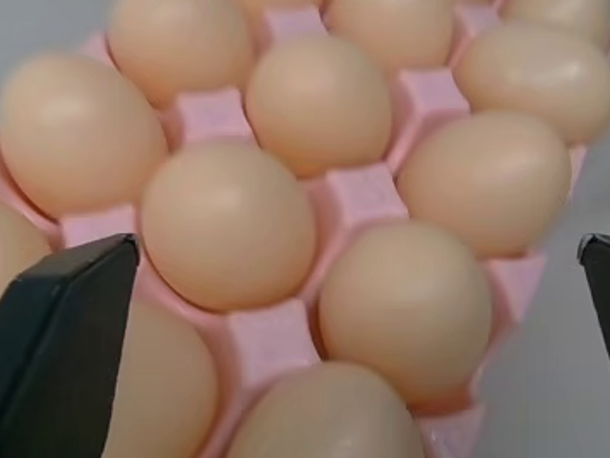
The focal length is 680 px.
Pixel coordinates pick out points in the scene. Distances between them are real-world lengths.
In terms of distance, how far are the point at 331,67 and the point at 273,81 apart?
0.052 ft

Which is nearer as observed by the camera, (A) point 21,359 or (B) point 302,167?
(A) point 21,359

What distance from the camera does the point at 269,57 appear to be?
181mm

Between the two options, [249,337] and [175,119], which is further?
[175,119]

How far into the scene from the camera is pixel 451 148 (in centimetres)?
17.6

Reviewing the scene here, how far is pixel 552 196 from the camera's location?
0.17 metres

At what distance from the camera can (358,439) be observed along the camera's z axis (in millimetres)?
122

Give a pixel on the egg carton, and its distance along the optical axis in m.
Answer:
(271, 335), 0.152 m

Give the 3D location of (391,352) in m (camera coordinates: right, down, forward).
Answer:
(0.018, 0.026, 0.142)

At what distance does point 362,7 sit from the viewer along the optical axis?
0.20 meters

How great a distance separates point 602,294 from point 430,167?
8.3 centimetres

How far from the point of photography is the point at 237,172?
0.514 ft

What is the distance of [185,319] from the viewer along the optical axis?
0.15 m

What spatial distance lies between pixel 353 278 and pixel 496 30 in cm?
10.2

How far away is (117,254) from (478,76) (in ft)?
0.45

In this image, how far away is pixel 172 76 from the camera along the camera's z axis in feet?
0.61

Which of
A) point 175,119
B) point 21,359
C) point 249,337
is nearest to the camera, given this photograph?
point 21,359

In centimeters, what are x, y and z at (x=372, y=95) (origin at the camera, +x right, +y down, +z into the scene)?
(1.8, -3.6, 18.3)
